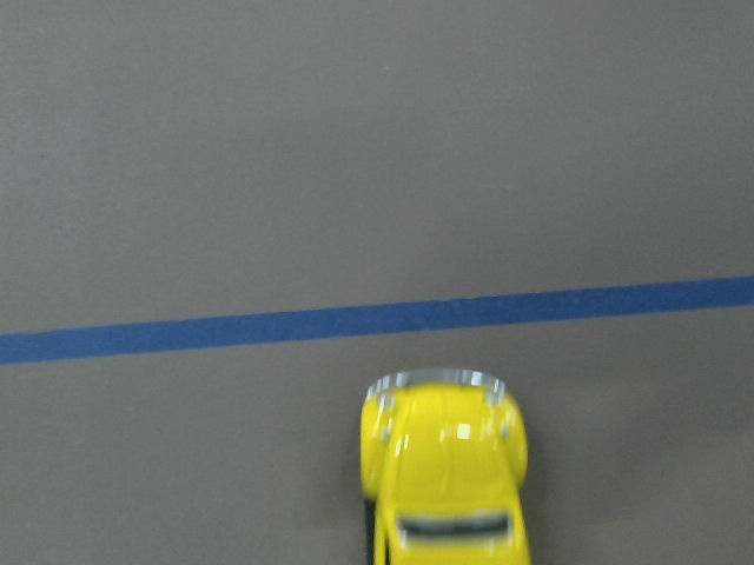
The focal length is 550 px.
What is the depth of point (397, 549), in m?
0.136
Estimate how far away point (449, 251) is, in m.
0.189
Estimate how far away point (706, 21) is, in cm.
20.9
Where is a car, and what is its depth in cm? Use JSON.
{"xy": [443, 434], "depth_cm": 15.1}
